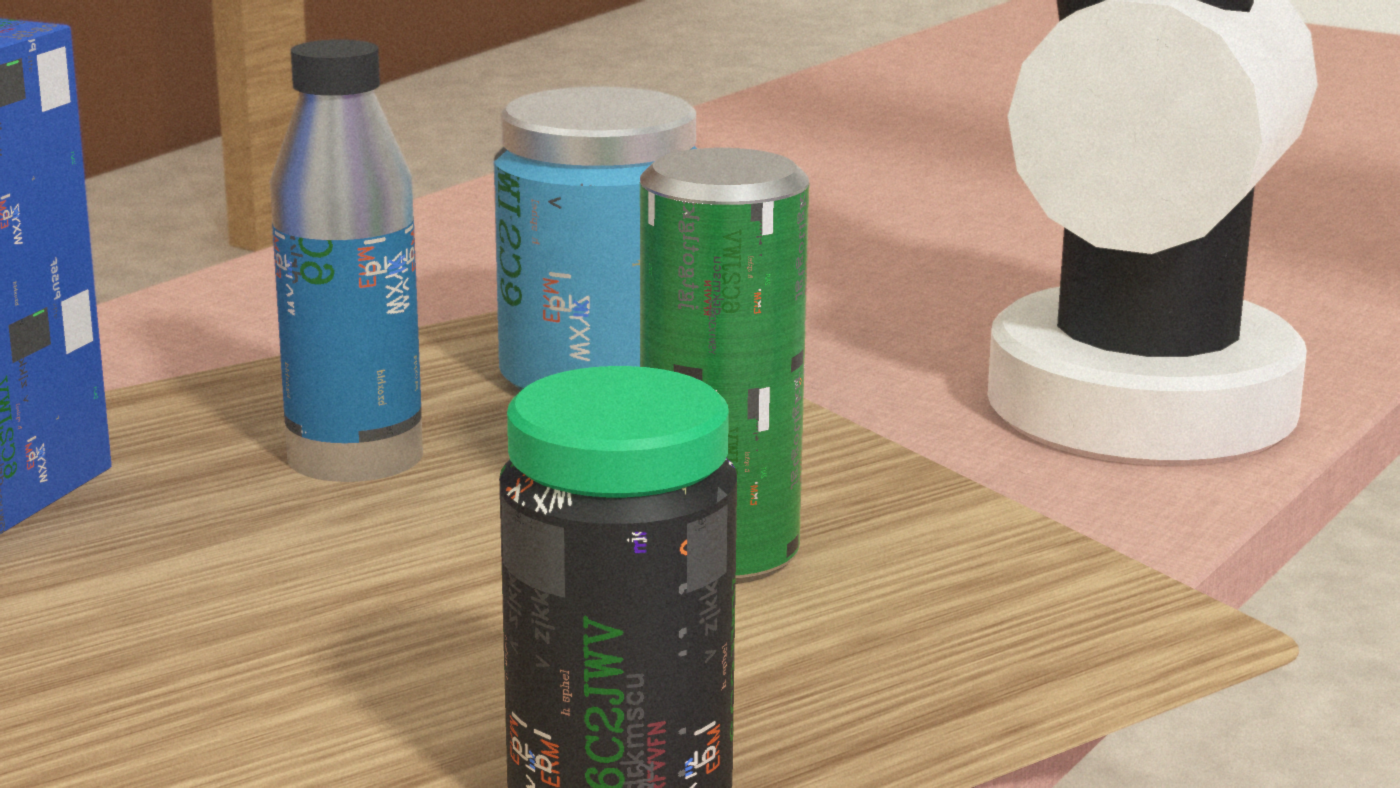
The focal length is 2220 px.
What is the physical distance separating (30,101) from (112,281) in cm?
271.7

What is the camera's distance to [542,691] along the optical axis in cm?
55.8

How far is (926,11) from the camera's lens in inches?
211.77

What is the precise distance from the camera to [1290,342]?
84.2 centimetres

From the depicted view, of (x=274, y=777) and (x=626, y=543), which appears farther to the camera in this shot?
(x=274, y=777)

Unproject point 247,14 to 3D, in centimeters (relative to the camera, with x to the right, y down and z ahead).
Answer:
(-68.9, -57.7, 337.6)

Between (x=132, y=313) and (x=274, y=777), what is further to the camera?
(x=132, y=313)

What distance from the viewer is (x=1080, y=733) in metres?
0.632

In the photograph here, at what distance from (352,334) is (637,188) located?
0.126 meters

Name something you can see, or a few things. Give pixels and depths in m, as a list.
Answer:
- jar (618, 582): 0.540 m
- bottle (345, 273): 0.769 m

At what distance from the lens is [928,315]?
977mm

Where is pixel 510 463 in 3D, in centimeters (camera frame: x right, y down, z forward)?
(-4.8, 1.8, 56.2)

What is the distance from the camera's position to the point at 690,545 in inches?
21.40

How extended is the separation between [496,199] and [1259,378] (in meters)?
0.296

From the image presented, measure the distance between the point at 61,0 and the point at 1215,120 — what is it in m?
3.309

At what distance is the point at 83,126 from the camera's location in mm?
3873

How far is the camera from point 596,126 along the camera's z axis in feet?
2.727

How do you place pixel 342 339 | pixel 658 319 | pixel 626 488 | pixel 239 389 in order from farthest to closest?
pixel 239 389
pixel 342 339
pixel 658 319
pixel 626 488
